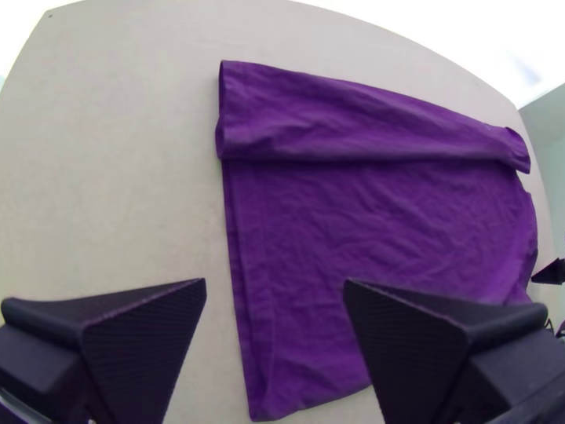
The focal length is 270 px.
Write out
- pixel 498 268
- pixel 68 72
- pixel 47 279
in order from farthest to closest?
1. pixel 498 268
2. pixel 68 72
3. pixel 47 279

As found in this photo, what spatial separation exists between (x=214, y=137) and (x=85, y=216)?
0.461 feet

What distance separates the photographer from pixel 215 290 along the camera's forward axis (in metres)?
0.212

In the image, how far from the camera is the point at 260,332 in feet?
0.682

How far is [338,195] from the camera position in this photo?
0.264m

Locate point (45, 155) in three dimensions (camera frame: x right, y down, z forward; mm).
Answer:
(-232, -58, 186)

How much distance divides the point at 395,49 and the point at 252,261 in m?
0.430

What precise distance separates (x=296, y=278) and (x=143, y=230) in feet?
0.450

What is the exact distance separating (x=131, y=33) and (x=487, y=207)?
0.583 metres

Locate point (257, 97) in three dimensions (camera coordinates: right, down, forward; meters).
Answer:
(-0.023, -0.109, 0.243)

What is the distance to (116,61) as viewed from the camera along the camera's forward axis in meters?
0.230

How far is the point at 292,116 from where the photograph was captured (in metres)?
0.250

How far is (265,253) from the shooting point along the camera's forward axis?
22.7 cm

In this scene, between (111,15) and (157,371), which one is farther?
(111,15)

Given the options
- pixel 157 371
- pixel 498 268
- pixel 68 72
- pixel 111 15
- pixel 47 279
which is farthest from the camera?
pixel 498 268

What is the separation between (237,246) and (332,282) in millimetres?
93

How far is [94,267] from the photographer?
18.4cm

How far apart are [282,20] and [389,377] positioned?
0.413 m

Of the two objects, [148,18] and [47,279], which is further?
[148,18]

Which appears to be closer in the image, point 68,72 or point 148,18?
point 68,72

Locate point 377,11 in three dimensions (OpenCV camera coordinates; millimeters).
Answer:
(204, -425, 432)

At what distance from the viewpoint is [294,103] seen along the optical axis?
25.8 centimetres

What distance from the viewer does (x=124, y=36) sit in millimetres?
240
